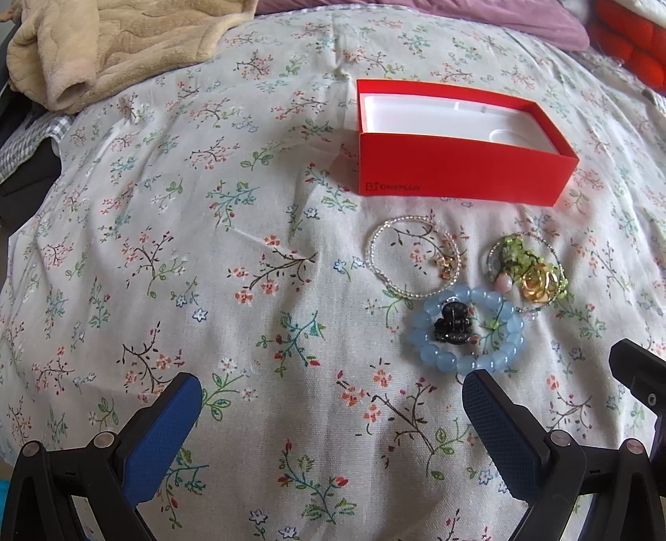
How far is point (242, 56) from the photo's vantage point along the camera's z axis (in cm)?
34.9

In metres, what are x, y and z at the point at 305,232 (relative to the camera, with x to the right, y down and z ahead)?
(-0.020, -0.033, 0.210)

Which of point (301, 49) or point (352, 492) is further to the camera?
point (301, 49)

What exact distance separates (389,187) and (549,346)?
0.166 m

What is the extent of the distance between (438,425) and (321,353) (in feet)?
0.256

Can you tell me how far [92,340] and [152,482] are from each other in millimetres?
189

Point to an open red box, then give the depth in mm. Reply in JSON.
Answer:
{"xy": [458, 170], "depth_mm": 202}

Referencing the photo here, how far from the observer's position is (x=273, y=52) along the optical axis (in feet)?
1.122

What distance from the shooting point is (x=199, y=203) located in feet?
0.775

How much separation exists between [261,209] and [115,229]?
163 mm

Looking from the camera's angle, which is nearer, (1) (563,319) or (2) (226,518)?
(2) (226,518)

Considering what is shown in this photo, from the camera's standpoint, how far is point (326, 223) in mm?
214

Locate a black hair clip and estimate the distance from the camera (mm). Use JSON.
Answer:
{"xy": [451, 327], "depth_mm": 169}

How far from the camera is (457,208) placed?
0.219 meters

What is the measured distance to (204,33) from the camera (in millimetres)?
352

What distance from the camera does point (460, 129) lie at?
0.726 ft

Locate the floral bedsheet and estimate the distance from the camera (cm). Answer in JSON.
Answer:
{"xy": [207, 249], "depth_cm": 21.1}

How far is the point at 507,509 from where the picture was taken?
0.115 m

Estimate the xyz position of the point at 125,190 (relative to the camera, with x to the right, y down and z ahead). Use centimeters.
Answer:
(-23.7, -10.1, 27.7)

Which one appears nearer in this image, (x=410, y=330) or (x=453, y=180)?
(x=410, y=330)
